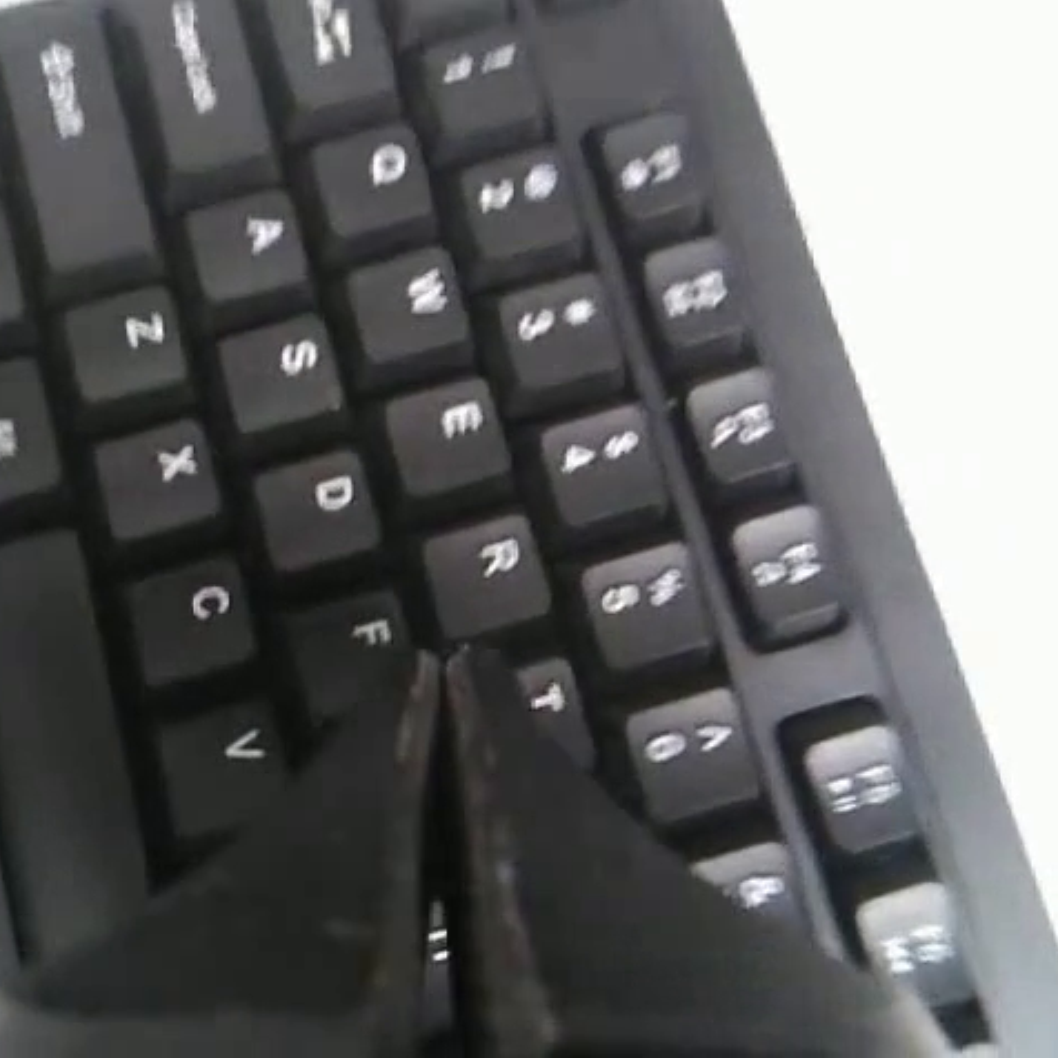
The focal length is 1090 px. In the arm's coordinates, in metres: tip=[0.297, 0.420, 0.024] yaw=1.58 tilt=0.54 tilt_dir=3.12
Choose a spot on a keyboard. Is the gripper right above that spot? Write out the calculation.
Keyboard: pixel (263, 341)
Where the gripper would land: (434, 771)
Gap right in the image ≈ -0.023 m
Gap up in the image ≈ 0.056 m
Image right, in the arm's axes = (cos(yaw), sin(yaw)) = (cos(1.58), sin(1.58)) = (-0.009, 1.000)
Image up, in the arm's axes = (-sin(yaw), cos(yaw)) = (-1.000, -0.009)
Move = gap right × image right + gap up × image up = -0.023 × (-0.009, 1.000) + 0.056 × (-1.000, -0.009) = (-0.056, -0.024) m
New position = tip + move = (0.297, 0.420) + (-0.056, -0.024) = (0.241, 0.396) m
Length of the move = √((-0.056)² + (-0.024)²) = 0.061 m
Lined up (within 0.02 m)? 0.061 ≥ 0.02, so no
